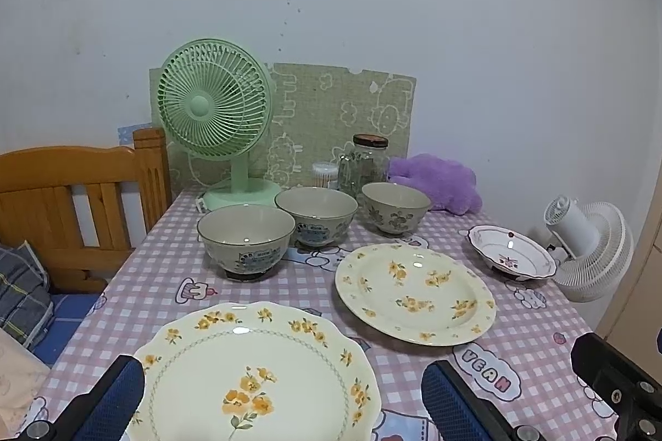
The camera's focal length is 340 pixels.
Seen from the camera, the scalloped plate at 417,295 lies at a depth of 16.2 inches.
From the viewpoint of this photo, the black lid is 24.1 inches away.
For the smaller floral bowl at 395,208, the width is 3.9 inches.
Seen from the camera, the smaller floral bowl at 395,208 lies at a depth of 19.8 inches.
